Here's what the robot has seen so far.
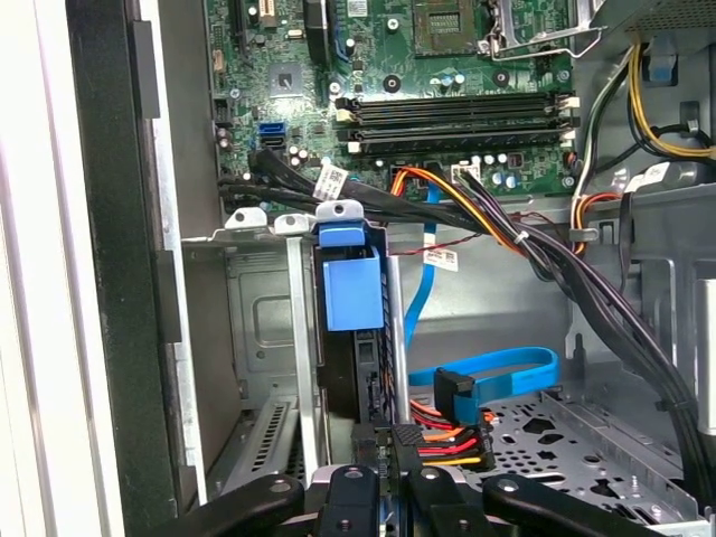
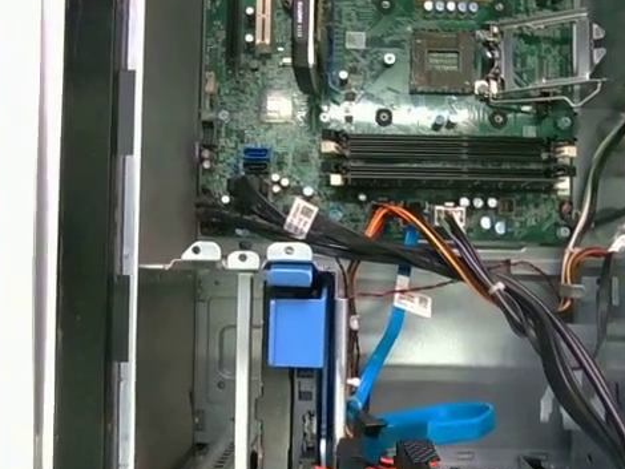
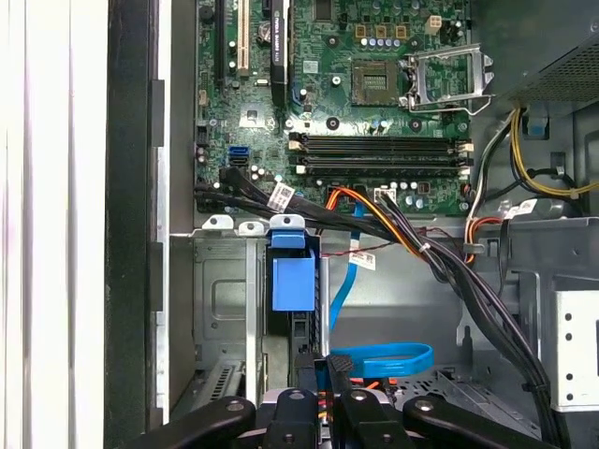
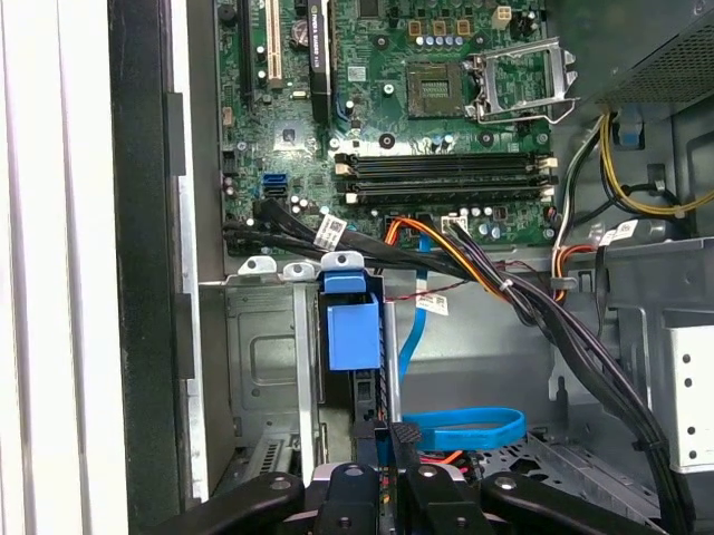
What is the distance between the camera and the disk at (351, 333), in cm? 18.0
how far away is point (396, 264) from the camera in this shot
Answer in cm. 26.8
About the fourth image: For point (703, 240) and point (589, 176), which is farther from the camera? point (589, 176)
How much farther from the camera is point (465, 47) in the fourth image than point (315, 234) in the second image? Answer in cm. 5.2
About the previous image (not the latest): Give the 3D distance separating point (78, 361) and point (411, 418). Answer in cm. 33.3
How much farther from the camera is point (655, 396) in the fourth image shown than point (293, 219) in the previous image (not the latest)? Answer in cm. 5.3
